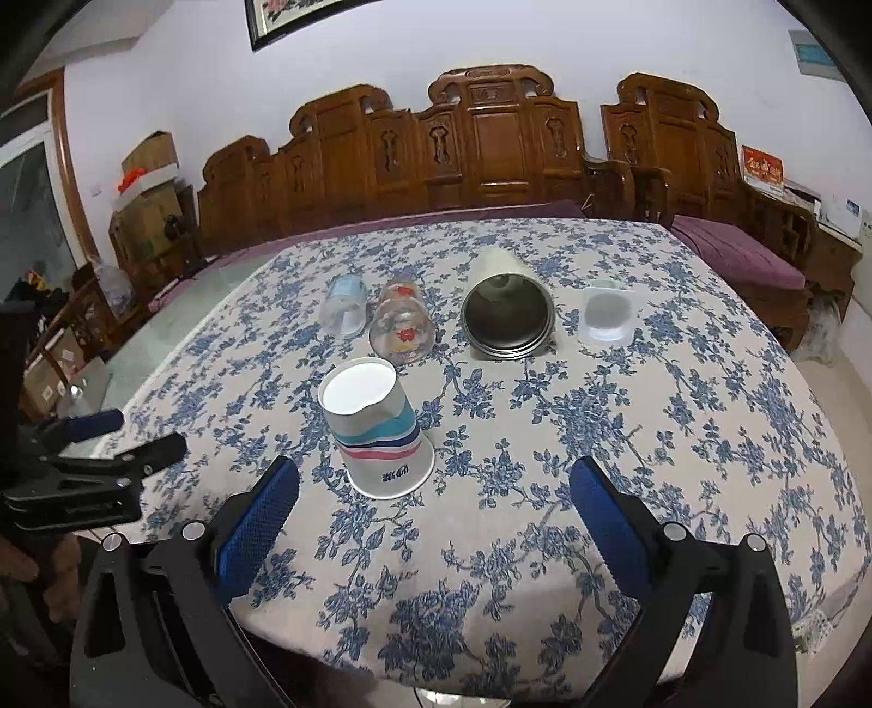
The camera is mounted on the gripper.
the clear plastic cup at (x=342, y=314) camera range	0.40 meters
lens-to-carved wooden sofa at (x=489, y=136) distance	1.13 meters
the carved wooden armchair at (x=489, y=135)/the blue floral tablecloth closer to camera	the blue floral tablecloth
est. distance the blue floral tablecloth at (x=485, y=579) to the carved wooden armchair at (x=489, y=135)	1.46 meters
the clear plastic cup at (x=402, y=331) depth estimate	0.38 meters
